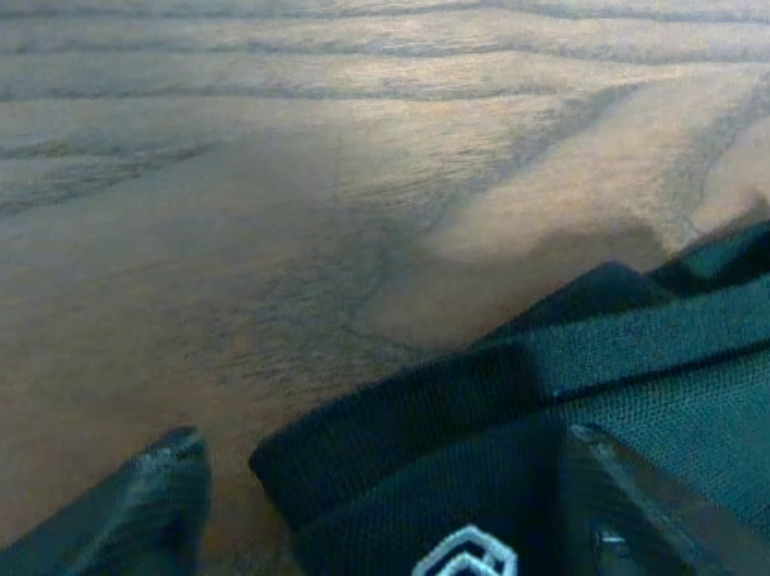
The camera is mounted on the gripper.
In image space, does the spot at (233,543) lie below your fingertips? Yes.
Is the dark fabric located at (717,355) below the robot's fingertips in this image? No.
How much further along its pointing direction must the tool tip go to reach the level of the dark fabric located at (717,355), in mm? To be level with the dark fabric located at (717,355), the gripper must still advance 24 mm.
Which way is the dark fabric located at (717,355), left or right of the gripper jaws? To grasp the dark fabric located at (717,355), the jaws have to slide right.
